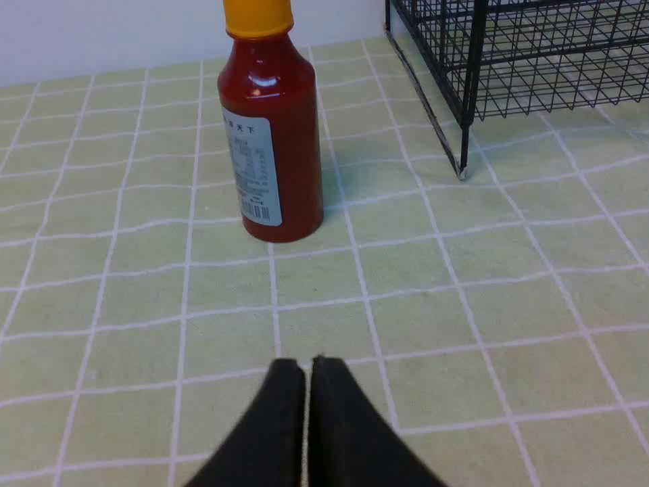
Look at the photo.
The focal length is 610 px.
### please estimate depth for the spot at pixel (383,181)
~0.391 m

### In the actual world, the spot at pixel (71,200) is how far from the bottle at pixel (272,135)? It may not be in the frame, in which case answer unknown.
~0.171 m

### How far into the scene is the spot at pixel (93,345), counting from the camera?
~0.303 m

